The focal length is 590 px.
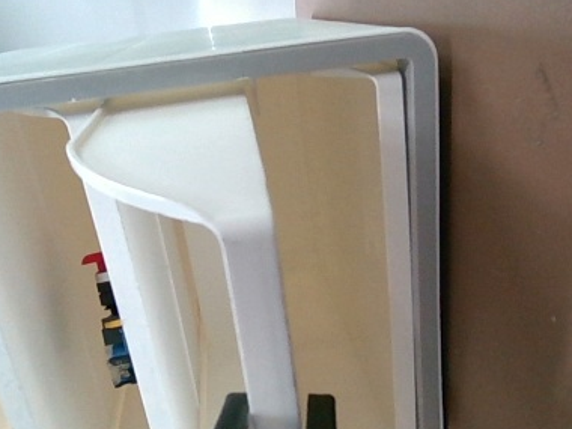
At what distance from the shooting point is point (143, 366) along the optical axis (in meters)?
0.286

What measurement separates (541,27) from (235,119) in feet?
0.349

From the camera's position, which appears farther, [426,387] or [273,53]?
[426,387]

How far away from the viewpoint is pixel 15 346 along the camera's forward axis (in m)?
0.281

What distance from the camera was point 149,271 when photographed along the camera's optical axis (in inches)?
11.12

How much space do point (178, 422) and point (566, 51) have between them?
248 millimetres

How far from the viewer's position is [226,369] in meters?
0.473

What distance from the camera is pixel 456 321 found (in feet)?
0.938

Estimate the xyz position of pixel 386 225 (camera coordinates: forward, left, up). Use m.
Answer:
(0.289, -0.050, -0.005)

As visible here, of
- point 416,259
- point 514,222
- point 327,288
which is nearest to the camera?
point 514,222

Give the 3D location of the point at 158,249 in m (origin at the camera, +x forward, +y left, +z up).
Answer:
(0.294, 0.063, -0.017)

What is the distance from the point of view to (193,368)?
336mm

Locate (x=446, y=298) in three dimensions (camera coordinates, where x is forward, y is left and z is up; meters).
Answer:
(0.296, -0.083, -0.044)

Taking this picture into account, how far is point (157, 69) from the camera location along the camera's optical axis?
0.786ft

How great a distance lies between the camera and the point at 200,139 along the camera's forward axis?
0.640ft

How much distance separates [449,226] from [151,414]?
0.177m

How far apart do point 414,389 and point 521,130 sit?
0.170 metres

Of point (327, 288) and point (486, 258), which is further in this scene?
point (327, 288)

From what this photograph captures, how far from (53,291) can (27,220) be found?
42 mm

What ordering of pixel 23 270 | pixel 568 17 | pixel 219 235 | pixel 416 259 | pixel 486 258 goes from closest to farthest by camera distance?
pixel 219 235
pixel 568 17
pixel 486 258
pixel 416 259
pixel 23 270

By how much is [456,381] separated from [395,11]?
0.662 feet

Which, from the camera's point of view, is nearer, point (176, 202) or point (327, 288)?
point (176, 202)

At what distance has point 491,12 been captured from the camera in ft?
0.692
